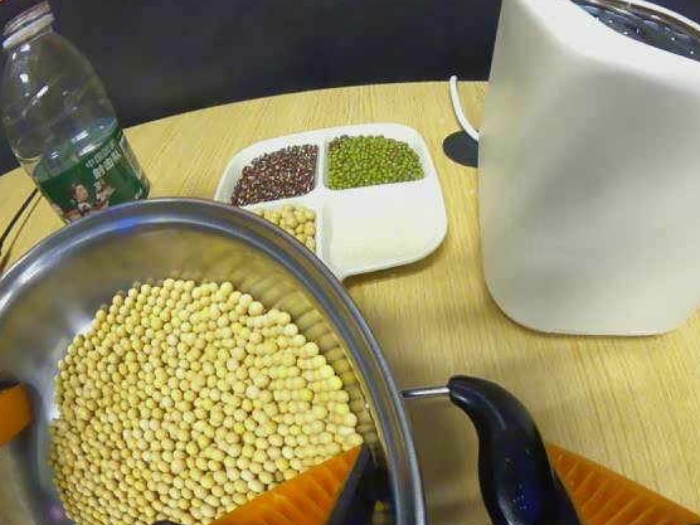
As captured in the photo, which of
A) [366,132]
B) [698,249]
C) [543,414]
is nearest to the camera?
[698,249]

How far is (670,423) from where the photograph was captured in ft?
0.459

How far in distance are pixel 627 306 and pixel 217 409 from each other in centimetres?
20.4

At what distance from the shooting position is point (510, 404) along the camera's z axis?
4.74 inches

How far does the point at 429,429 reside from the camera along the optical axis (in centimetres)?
17.3

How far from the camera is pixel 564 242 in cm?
13.7

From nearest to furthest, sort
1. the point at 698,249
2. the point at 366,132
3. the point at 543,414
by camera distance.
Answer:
the point at 698,249 → the point at 543,414 → the point at 366,132

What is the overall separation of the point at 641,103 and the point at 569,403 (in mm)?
156

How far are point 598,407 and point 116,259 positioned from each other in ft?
0.883

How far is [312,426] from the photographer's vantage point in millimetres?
164

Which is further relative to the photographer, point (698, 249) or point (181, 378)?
point (181, 378)

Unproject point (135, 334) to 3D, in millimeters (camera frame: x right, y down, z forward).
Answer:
(-127, 44, 208)

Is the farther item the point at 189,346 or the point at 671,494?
the point at 189,346

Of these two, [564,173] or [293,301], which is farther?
[293,301]

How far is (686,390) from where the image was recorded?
0.148 m

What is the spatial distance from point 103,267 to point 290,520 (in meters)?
0.183

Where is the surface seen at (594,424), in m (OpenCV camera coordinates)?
(0.113, 0.090, 0.152)

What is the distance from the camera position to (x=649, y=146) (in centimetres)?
9.1

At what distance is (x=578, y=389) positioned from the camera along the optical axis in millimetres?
166

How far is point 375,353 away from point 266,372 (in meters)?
0.084

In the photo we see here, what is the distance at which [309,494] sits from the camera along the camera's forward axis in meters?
0.105

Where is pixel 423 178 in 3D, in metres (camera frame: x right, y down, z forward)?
(0.049, -0.066, 0.269)

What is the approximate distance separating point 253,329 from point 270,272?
0.039m
